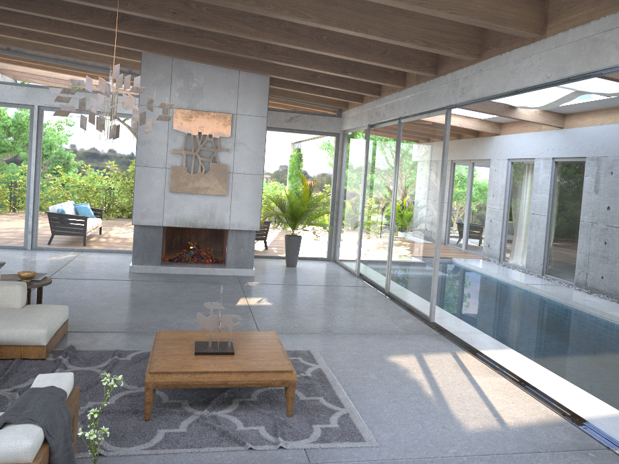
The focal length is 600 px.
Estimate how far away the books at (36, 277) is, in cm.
650.6
